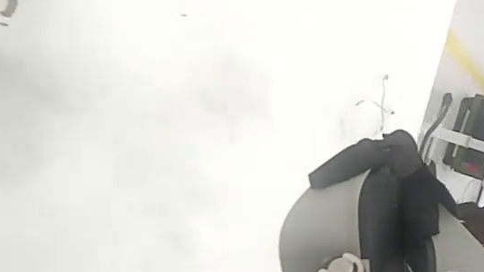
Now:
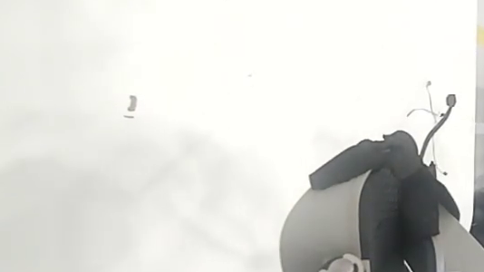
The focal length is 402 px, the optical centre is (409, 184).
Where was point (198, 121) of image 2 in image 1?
[103, 54]
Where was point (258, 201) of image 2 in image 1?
[160, 163]
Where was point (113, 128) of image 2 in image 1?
out of view
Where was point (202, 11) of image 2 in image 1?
out of view
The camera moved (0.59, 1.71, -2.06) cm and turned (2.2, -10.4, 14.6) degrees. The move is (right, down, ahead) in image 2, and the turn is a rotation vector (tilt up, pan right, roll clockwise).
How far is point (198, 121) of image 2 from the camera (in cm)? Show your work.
In image 1: (103, 54)
Lens distortion: small
Corrected for the turn = (103, 54) rotated by (-2.2, 10.4, -14.6) degrees = (189, 147)
Parallax in y = 147 - 121 = 26 px
Pixels from centre = 147 - 184 = -37 px
Depth = (focal length * move down - pixels from centre * move ahead) / parallax = (402 * 1.71 - (-37) * (-2.06)) / 26 = (687.42 - 76.22) / 26 = 611.2 / 26 = 23.5 cm
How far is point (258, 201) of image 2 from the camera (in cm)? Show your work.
In image 1: (160, 163)
Lens distortion: small
Corrected for the turn = (160, 163) rotated by (-2.2, 10.4, -14.6) degrees = (255, 229)
Parallax in y = 229 - 201 = 28 px
Pixels from centre = 229 - 184 = 45 px
Depth = (focal length * move down - pixels from centre * move ahead) / parallax = (402 * 1.71 - 45 * (-2.06)) / 28 = (687.42 - (-92.7)) / 28 = 780.12 / 28 = 27.9 cm
